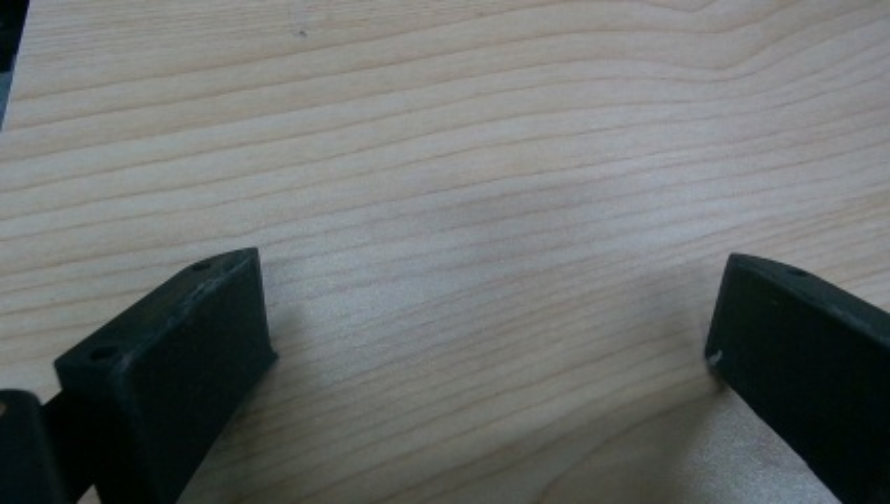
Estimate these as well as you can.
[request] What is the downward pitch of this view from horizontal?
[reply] 65 degrees
